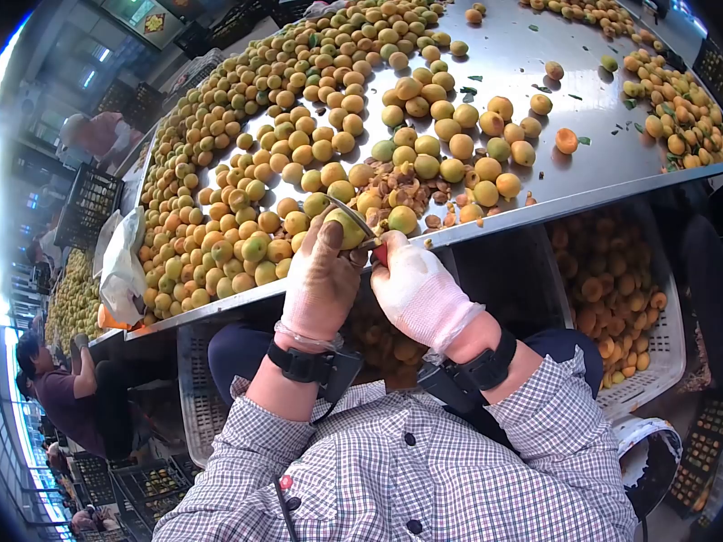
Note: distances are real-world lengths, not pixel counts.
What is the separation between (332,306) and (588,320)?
58.3cm

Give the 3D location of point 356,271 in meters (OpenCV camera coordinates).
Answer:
(-0.006, 0.000, 0.339)

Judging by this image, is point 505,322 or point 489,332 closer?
point 489,332

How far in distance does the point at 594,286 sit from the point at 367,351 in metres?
0.604

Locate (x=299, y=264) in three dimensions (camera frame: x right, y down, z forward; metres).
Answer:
(-0.069, -0.008, 0.301)

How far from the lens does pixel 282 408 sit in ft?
0.918

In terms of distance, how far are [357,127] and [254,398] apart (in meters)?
0.511

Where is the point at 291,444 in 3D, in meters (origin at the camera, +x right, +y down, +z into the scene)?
(-0.084, 0.207, 0.279)

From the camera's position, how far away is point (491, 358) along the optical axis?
217 mm

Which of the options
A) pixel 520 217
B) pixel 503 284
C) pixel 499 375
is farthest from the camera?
pixel 503 284

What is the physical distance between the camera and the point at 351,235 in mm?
286

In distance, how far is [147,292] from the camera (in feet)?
1.905

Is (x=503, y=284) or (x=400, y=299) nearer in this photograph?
(x=400, y=299)

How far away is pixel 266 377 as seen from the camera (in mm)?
285

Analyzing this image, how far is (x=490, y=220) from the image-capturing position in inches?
14.23

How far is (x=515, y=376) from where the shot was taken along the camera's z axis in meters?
0.213

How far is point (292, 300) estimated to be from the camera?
11.50 inches

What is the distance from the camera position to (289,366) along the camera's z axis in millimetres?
288

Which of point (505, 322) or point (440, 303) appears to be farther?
point (505, 322)

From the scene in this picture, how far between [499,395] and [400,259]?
0.163 m

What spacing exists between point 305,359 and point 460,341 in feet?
0.539

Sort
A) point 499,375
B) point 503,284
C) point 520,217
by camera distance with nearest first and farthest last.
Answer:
point 499,375 < point 520,217 < point 503,284

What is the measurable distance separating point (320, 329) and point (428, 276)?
0.421 ft
